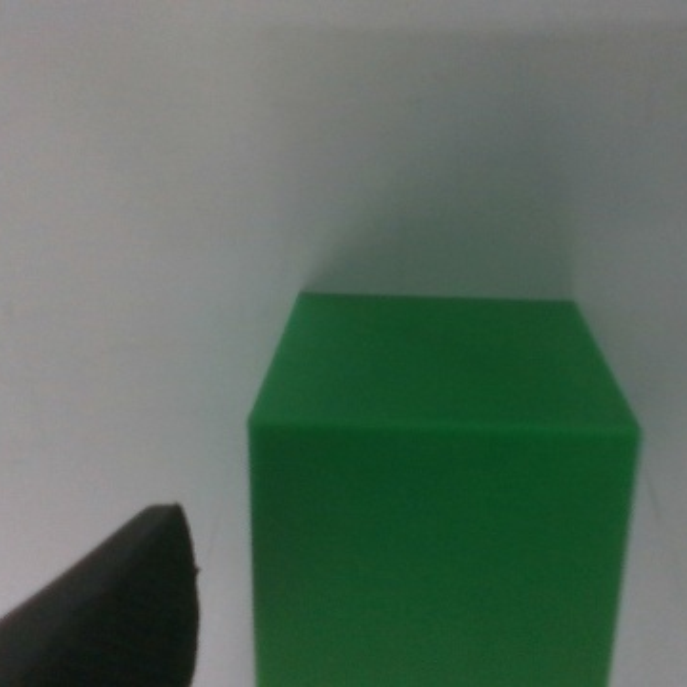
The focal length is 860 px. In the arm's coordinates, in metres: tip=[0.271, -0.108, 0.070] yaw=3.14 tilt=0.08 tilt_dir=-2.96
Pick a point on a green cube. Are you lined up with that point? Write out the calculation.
Green cube: pixel (441, 487)
Going straight down, the gripper lands at: (465, 568)
Gap right in the picture ≈ -0.003 m
Gap up in the picture ≈ 0.015 m
Picture right, in the arm's axes = (cos(yaw), sin(yaw)) = (cos(3.14), sin(3.14)) = (-1.000, 0.002)
Picture up, in the arm's axes = (-sin(yaw), cos(yaw)) = (-0.002, -1.000)
Move = gap right * picture right + gap up * picture up = -0.003 * (-1.000, 0.002) + 0.015 * (-0.002, -1.000) = (0.003, -0.015) m
Goal = tip + move = (0.271, -0.108) + (0.003, -0.015) = (0.274, -0.123) m
Distance to move = sqrt(0.003^2 + (-0.015)^2) = 0.015 m
Lined up (within 0.02 m)? 0.015 < 0.02, so yes
